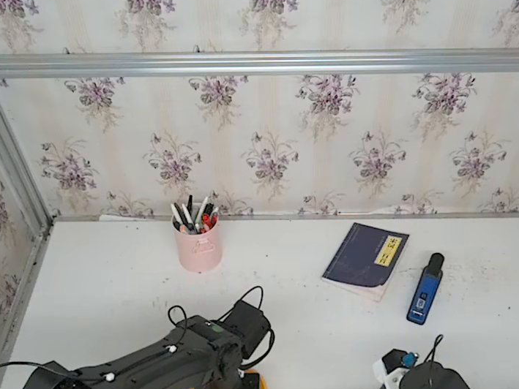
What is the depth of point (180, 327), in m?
0.663
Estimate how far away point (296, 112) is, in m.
1.081
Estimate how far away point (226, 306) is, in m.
0.768
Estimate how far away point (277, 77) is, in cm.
101.6
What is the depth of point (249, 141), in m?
1.129
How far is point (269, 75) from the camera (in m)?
1.014
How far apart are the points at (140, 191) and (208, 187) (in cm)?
15.8
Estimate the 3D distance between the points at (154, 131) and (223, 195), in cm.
21.5
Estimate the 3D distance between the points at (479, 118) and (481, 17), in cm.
21.2
